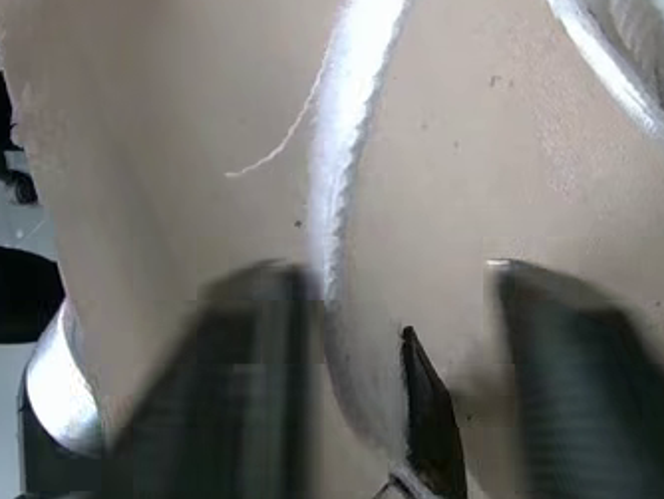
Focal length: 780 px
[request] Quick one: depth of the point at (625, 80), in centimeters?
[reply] ~12.2 cm
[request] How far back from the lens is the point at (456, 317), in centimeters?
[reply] ~13.4 cm
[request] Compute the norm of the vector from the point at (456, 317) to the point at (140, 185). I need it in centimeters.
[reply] ~9.0 cm
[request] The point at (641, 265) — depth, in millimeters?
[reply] ~120 mm
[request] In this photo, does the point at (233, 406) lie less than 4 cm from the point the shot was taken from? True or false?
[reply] false
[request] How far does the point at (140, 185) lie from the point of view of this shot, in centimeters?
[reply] ~18.7 cm
